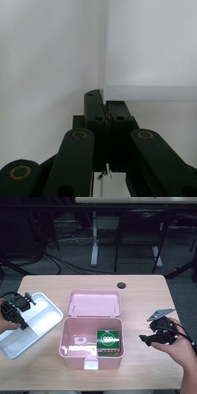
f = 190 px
(1) dist the spot at 137,155 to the white tray at 32,71 in centimetres?
Solution: 12.6
(2) I'm wondering how far the spot at 86,155 is from the spot at 58,126. Measure in centimetres.
Solution: 11.9
(3) From where the camera stands, is the spot at 27,178 or the spot at 34,148 closer?
Solution: spot at 27,178
(4) How far back from the lens is the white tray at 32,71 in centimetres?
Solution: 16.1
(5) Which is further off, the spot at 86,155 or the spot at 129,22?
Solution: spot at 129,22
